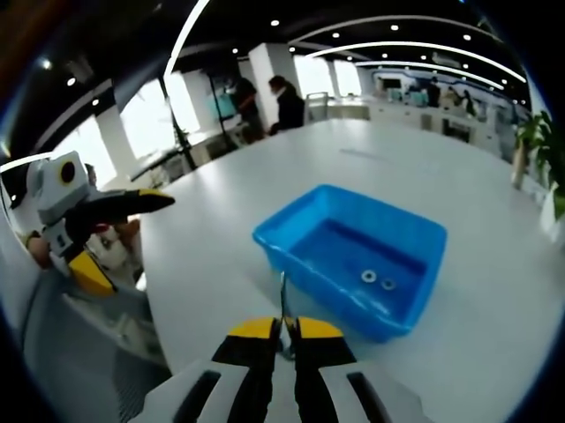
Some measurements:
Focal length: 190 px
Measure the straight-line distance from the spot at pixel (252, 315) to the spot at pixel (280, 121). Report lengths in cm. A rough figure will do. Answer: 182 centimeters
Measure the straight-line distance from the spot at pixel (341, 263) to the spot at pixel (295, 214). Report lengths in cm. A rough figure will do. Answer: 8 centimeters
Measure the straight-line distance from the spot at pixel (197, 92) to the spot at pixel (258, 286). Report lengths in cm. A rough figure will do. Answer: 451 centimeters
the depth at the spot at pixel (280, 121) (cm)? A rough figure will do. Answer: 162 centimeters
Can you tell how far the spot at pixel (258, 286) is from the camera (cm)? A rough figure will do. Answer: 20 centimeters
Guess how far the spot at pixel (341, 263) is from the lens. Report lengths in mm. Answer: 200 millimeters
